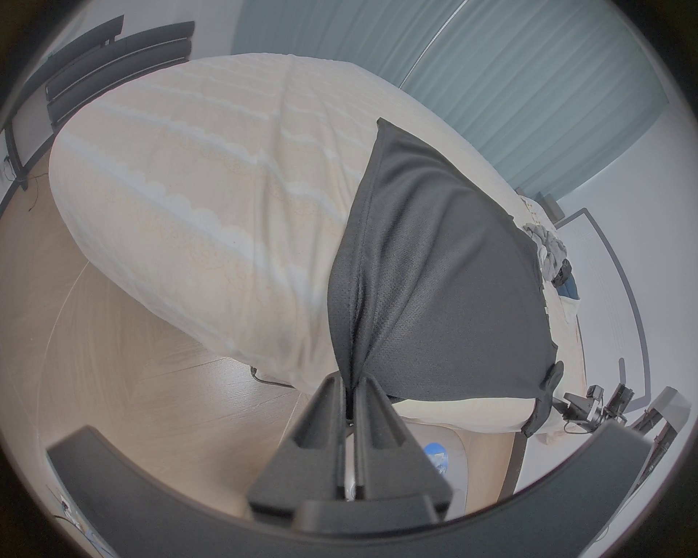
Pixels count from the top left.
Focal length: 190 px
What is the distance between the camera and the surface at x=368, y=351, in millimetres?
118 millimetres
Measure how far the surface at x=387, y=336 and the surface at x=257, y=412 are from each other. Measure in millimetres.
477 millimetres
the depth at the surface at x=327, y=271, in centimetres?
13.2 centimetres
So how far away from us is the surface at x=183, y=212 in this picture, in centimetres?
10.2 centimetres
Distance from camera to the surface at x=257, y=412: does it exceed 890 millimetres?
no
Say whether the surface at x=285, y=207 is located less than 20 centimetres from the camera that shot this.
yes
